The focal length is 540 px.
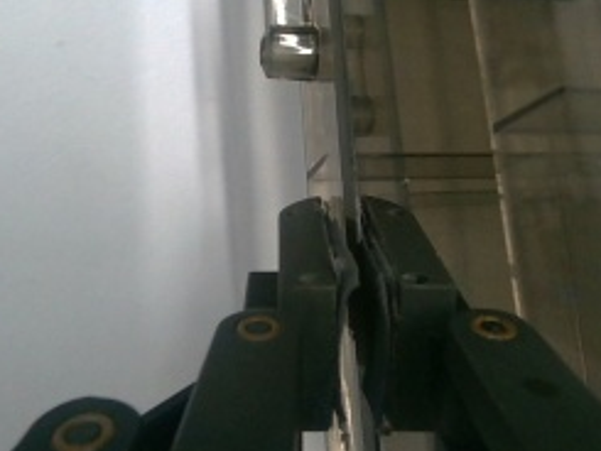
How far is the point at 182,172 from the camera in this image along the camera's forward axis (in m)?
0.154

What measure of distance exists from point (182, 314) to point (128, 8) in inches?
3.67

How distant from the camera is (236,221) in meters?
0.155

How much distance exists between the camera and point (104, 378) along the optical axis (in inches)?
5.53

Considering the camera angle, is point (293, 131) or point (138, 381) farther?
point (293, 131)

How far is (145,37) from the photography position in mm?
159

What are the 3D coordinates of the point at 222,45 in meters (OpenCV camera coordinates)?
(-0.024, -0.056, 0.163)

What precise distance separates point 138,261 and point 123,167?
2.7cm

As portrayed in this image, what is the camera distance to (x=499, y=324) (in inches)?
2.85

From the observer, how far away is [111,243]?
0.482ft

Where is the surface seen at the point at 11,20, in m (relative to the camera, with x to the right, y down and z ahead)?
(-0.084, -0.059, 0.151)

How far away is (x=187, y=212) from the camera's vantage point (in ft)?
0.501

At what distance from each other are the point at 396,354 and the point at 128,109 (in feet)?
0.373

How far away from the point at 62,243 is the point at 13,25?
65mm

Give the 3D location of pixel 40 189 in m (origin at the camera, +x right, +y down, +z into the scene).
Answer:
(-0.071, -0.010, 0.145)

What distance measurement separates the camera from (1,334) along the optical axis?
13.7 cm

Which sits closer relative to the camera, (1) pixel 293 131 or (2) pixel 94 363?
(2) pixel 94 363

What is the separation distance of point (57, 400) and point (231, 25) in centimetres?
11.9

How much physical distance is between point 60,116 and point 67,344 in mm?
63

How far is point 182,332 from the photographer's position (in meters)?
0.147
